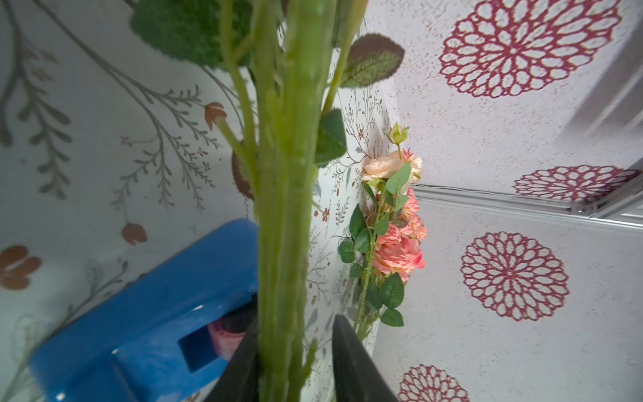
what's the real distance the surface at [397, 226] to the surface at [108, 322] Answer: 384 mm.
Of the surface at [108, 322] and the surface at [397, 226], which has the smaller depth? Answer: The surface at [108, 322].
How far is the surface at [484, 236] away from the surface at [397, 112]? Answer: 438 mm.
Distance from the surface at [356, 213] to the surface at [325, 265]? Answer: 104 mm.
What's the camera depth reading for the surface at [325, 265]? Answer: 269 mm.
How far does the camera sit from the surface at [157, 224]? Answer: 106 mm.
Range to the surface at [484, 236]? Answer: 617 mm.
